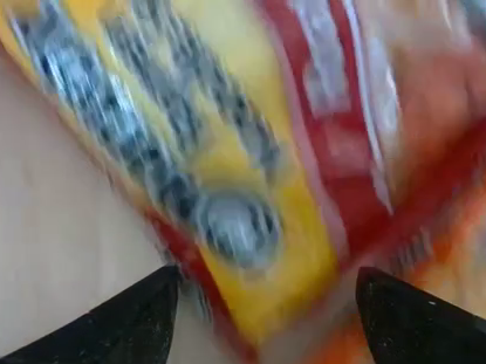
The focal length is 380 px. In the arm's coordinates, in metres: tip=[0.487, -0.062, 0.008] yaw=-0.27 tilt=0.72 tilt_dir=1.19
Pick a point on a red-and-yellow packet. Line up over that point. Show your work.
Red-and-yellow packet: pixel (205, 153)
Spot straight below the gripper: (265, 280)
Gap right in the image ≈ -0.018 m
Gap up in the image ≈ 0.025 m
Image right, in the arm's axes = (cos(yaw), sin(yaw)) = (cos(-0.27), sin(-0.27)) = (0.964, -0.267)
Image up, in the arm's axes = (-sin(yaw), cos(yaw)) = (0.267, 0.964)
Move = gap right · image right + gap up · image up = -0.018 · (0.964, -0.267) + 0.025 · (0.267, 0.964) = (-0.011, 0.029) m
Target = tip + move = (0.487, -0.062) + (-0.011, 0.029) = (0.476, -0.033) m
Distance to move = √((-0.011)² + 0.029²) = 0.031 m
Lined up already (within 0.02 m)? 0.031 ≥ 0.02, so no
